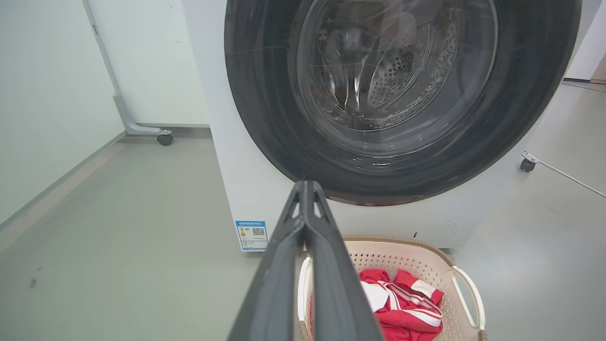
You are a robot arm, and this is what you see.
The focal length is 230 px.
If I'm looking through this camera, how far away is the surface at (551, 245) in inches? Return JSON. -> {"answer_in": 27.8}
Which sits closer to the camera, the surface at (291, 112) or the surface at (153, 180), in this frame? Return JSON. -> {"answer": "surface at (291, 112)"}
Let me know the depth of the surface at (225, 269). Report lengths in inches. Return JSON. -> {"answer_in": 23.9}
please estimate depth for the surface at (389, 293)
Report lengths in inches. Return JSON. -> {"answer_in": 18.3}
